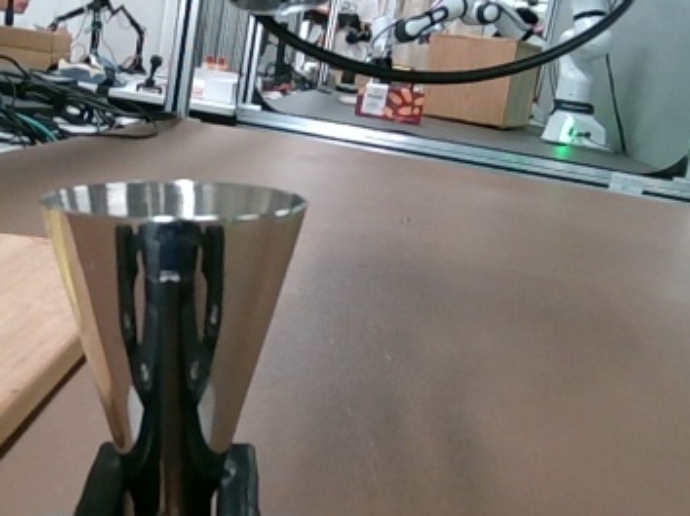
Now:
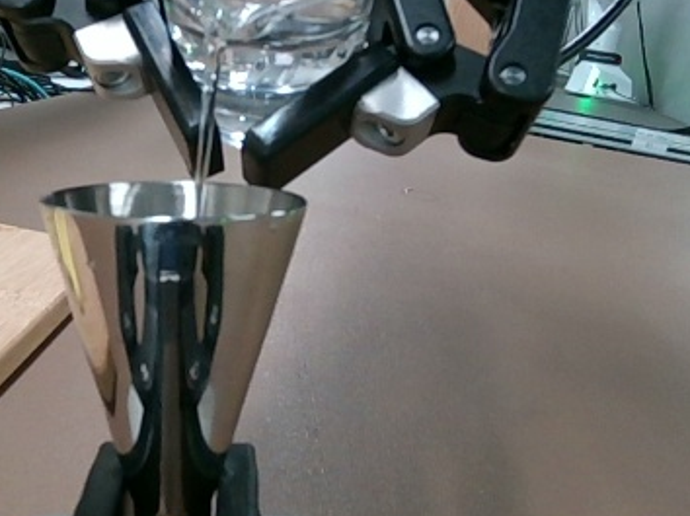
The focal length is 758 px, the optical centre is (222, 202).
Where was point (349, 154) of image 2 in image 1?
[350, 190]
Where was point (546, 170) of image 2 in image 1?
[532, 205]
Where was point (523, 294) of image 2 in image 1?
[524, 305]
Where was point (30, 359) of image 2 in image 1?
hidden
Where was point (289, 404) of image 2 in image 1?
[328, 385]
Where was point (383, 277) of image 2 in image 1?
[395, 290]
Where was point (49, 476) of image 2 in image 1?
hidden
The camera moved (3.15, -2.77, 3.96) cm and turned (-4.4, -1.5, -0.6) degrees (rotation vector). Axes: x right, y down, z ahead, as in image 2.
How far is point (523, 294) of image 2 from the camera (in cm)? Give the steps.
In image 1: (524, 305)
Lens distortion: small
With the camera's turn undone = (524, 305) rotated by (4.4, 1.5, 0.6) degrees = (544, 250)
Disparity in y = 250 - 294 = -44 px
Pixels from centre = 250 - 202 = 48 px
Depth = (focal length * move down - pixels from centre * move ahead) / disparity = (758 * (-2.77) - 48 * 3.96) / (-44) = (-2099.66 - 190.08) / (-44) = -2289.74 / (-44) = 52.0 cm
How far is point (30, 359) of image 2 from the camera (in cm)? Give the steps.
In image 1: hidden, so can't triangulate
Estimated depth: about 33.8 cm
